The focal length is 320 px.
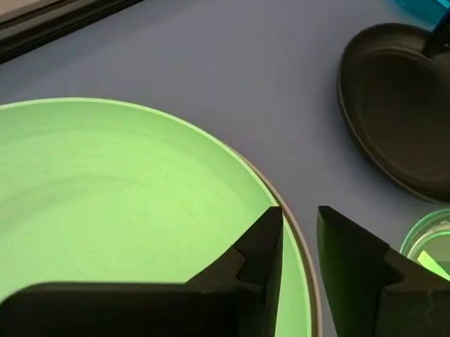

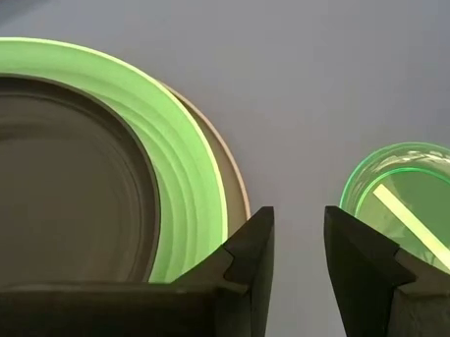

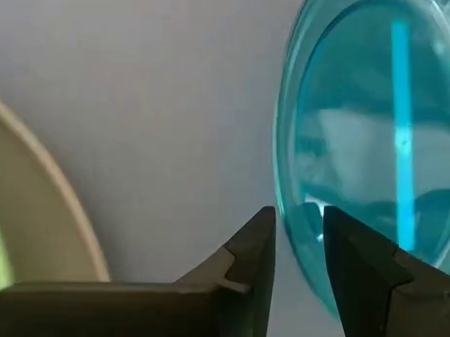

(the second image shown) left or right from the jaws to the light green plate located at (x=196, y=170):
left
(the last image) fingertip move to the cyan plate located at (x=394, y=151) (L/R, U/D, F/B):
right: 2.1 inches; up: 0.3 inches; forward: 2.1 inches
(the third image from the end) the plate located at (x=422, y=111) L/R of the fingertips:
right
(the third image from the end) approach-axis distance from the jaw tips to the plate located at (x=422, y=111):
9.2 inches
